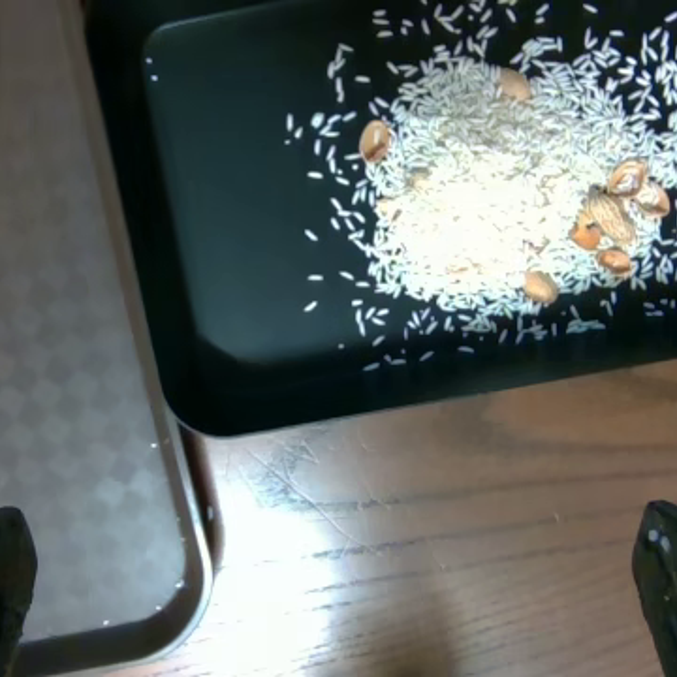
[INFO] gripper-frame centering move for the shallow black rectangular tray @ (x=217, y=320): Left: 1.9in, then down: 1.5in
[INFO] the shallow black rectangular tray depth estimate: 11.0in
